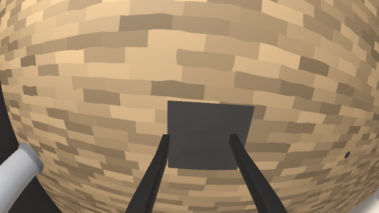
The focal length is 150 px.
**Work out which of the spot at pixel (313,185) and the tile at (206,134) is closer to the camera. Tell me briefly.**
the tile at (206,134)

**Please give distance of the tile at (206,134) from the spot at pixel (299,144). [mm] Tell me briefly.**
That's roughly 150 mm.

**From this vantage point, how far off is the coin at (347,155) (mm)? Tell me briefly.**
The coin at (347,155) sits about 202 mm away.

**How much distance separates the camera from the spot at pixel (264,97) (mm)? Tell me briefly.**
163 mm or so.

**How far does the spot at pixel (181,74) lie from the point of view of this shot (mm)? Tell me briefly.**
About 157 mm from the camera.

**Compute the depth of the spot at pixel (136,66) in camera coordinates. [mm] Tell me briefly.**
About 154 mm from the camera.

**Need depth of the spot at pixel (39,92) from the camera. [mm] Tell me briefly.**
Close to 167 mm.

